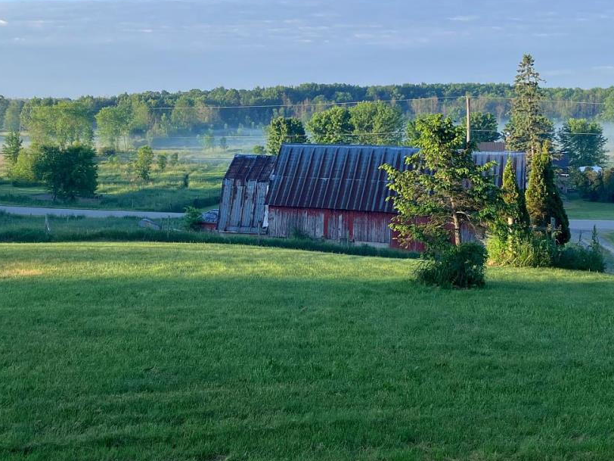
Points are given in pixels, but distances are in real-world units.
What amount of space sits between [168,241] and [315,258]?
8777mm

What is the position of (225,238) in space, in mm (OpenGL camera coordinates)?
(-3456, -305, -30880)

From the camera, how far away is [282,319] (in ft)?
36.7

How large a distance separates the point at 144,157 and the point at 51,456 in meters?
72.6

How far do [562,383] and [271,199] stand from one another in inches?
1232

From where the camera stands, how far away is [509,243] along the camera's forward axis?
22.2m

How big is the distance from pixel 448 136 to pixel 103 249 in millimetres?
11567

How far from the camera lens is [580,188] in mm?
68759

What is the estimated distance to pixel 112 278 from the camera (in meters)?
15.4

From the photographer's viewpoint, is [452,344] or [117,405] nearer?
[117,405]

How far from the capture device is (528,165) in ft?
119

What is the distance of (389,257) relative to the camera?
1049 inches

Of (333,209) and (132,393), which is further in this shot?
(333,209)

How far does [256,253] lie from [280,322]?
11940 millimetres

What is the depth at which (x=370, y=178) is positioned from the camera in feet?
125

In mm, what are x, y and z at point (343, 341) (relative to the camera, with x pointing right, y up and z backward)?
(464, -1449, -9950)

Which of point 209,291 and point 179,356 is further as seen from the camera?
point 209,291

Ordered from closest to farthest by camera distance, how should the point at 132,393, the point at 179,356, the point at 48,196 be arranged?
1. the point at 132,393
2. the point at 179,356
3. the point at 48,196

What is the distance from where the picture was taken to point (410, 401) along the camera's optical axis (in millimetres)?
7454

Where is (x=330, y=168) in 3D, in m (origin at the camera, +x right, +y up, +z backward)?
(1.21, 3.31, -39.12)

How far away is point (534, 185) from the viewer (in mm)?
28085

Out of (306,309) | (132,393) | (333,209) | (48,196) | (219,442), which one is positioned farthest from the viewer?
(48,196)

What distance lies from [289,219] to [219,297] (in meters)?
25.7
